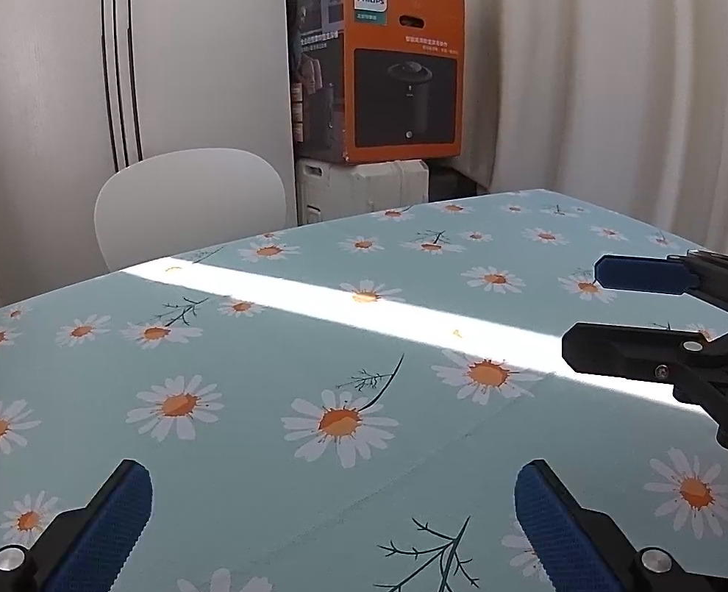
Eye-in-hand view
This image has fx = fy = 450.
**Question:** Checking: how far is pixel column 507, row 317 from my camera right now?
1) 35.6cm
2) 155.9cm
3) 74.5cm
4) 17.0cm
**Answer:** 1

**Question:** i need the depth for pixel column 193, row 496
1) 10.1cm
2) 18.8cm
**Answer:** 2

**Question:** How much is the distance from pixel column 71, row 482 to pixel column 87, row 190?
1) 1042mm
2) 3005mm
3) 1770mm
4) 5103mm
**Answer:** 1

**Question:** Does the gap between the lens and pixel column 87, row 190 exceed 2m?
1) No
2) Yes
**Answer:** 1

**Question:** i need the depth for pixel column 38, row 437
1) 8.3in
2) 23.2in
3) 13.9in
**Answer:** 1

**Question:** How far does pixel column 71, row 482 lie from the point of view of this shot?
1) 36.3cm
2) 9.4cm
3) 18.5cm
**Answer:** 3

